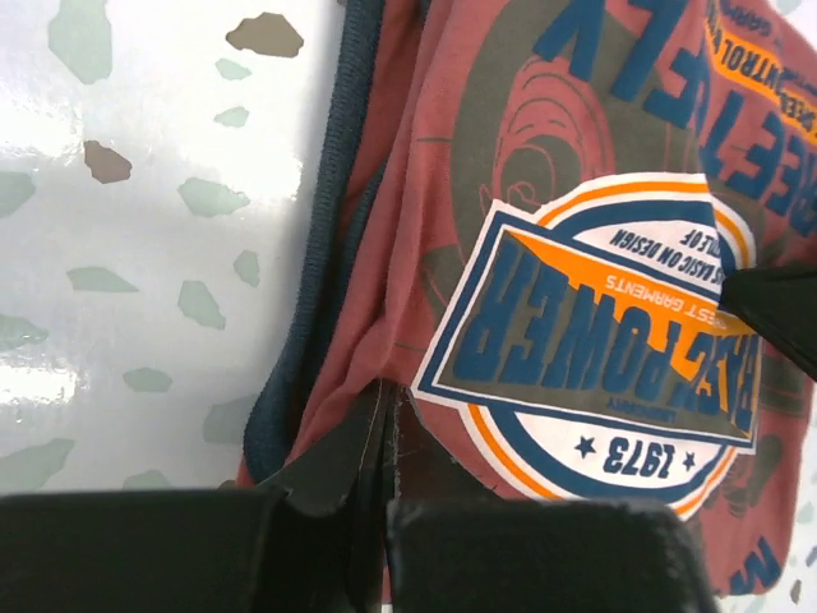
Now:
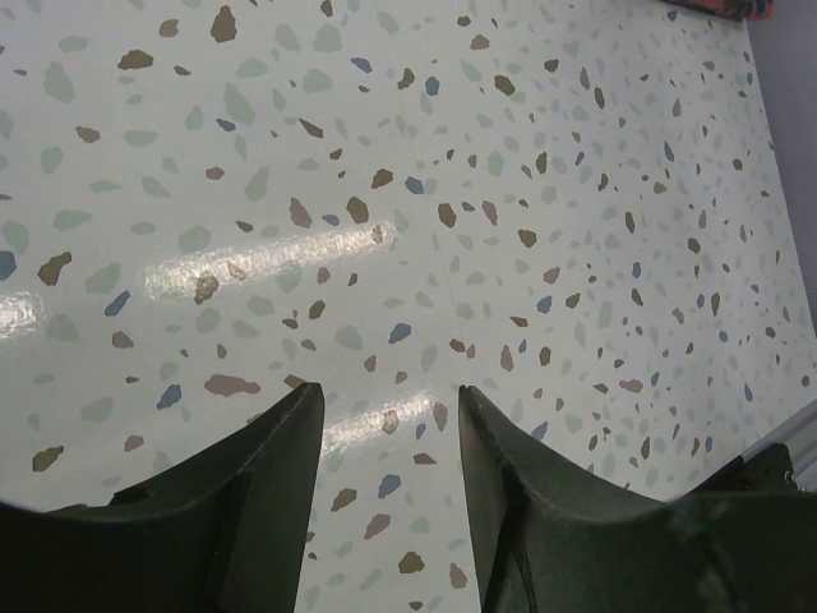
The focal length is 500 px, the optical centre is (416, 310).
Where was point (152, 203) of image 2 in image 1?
[184, 335]
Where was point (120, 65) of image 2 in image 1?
[231, 38]
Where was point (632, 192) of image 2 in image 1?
out of view
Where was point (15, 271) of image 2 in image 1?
out of view
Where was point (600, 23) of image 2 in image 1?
out of view
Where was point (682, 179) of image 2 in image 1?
out of view
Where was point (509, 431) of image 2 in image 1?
on the gripper
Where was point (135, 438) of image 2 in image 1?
out of view
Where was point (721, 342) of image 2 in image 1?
out of view
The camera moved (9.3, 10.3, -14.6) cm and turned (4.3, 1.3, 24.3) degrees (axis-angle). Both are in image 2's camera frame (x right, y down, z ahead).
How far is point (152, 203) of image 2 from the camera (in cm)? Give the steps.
Same point in image 1: (184, 335)
Lens distortion: small
Without the rotation = (184, 335) rotated by (-4.3, -1.3, -24.3) degrees = (207, 470)
Parallax in y = 470 - 203 = 267 px
Pixels from centre = 470 - 310 = 160 px
Depth = (focal length * move down - pixels from centre * move ahead) / parallax = (500 * 10.3 - 160 * (-14.6)) / 267 = (5150 - (-2336)) / 267 = 7486 / 267 = 28.0 cm
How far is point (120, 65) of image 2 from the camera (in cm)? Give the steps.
Same point in image 1: (231, 38)
Lens distortion: small
Without the rotation = (231, 38) rotated by (-4.3, -1.3, -24.3) degrees = (138, 180)
Parallax in y = 180 - 65 = 115 px
Pixels from centre = 180 - 310 = -130 px
Depth = (focal length * move down - pixels from centre * move ahead) / parallax = (500 * 10.3 - (-130) * (-14.6)) / 115 = (5150 - 1898) / 115 = 3252 / 115 = 28.3 cm
